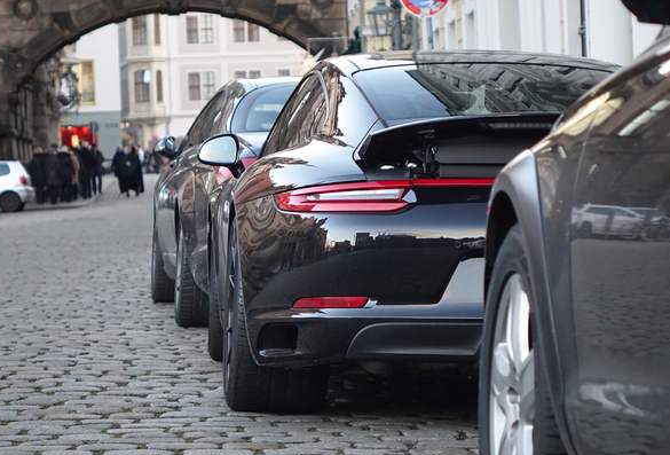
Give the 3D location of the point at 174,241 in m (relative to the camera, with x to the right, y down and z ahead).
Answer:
(-1.04, 0.09, 11.84)

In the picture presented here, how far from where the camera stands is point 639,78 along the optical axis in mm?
3582

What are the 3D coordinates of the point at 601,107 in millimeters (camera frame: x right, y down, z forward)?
(541, -244, 3711)

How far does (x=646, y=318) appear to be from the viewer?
3329 mm

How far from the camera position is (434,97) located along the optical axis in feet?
22.5

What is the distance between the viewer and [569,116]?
3.98 m

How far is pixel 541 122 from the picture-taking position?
6128 mm

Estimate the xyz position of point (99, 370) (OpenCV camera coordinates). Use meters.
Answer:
(-1.13, 0.68, 8.76)

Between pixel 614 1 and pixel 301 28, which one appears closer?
pixel 614 1

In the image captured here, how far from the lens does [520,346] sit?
419 centimetres

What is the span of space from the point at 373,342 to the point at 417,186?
0.56m

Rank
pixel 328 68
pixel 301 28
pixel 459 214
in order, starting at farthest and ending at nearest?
pixel 301 28 → pixel 328 68 → pixel 459 214

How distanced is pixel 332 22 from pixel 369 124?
153 feet

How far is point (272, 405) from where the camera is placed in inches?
277

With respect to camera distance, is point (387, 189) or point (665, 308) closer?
point (665, 308)

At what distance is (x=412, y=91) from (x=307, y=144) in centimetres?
46

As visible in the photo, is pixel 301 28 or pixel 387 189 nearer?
pixel 387 189

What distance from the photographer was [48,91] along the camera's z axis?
229 ft

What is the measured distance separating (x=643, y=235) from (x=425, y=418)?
3705mm

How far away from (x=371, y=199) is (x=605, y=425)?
2.93 metres

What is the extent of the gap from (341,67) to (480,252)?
161cm

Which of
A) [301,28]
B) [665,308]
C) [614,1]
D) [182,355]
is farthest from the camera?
[301,28]

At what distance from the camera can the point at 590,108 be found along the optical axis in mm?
3804
